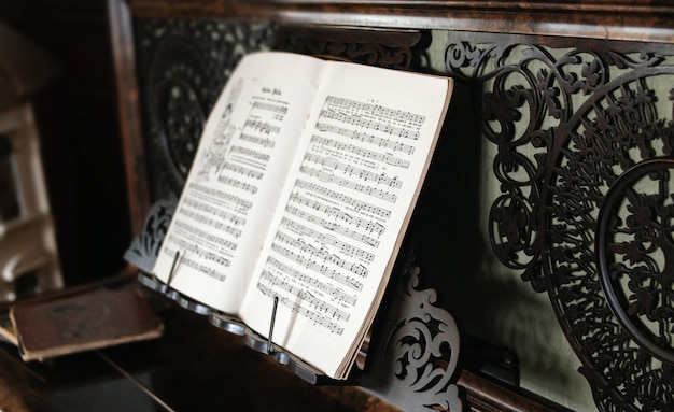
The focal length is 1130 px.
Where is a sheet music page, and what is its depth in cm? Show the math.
Location: (345, 210)
Opposite edges: (295, 352), (394, 72)
Size in the image = √((394 − 295)² + (352 − 72)²) = 297 px
Real size ≈ 28.6 cm
Distance = focal length × real size ÷ size in the image = 1130 × 28.6 ÷ 297 = 108.8 cm
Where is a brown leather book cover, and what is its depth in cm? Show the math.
Location: (83, 323)
Opposite edges: (15, 330), (155, 314)
Size in the image = √((155 − 15)² + (330 − 314)²) = 141 px
Real size ≈ 16.1 cm
Distance = focal length × real size ÷ size in the image = 1130 × 16.1 ÷ 141 = 129.0 cm
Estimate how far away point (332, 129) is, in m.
1.126
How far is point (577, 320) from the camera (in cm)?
104.5
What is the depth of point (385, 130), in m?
1.075
